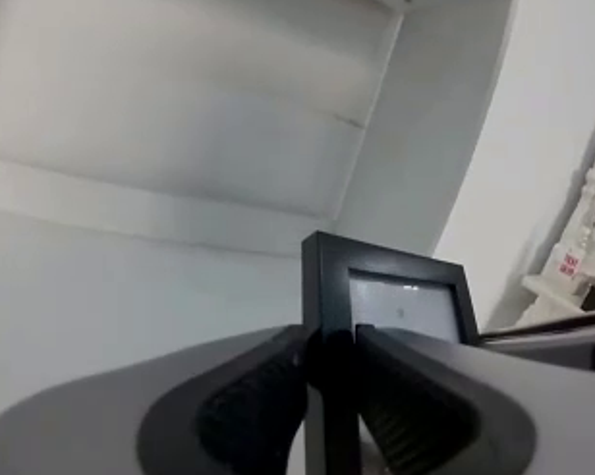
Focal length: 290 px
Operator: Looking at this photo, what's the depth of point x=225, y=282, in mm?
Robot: 427 mm.
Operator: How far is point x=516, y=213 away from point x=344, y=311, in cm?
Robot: 91.8 cm.
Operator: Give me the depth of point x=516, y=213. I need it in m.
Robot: 0.763 m.
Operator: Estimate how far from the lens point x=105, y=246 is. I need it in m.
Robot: 0.401 m.
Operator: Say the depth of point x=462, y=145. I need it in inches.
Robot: 12.4 in.
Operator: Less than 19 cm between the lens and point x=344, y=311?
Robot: Yes.
